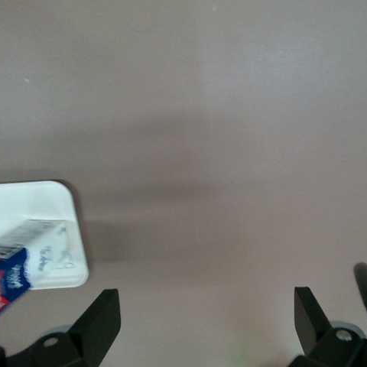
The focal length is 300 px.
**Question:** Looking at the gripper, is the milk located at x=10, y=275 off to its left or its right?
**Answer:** Left

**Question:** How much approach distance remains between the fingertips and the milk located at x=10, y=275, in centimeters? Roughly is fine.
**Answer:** 25 centimeters

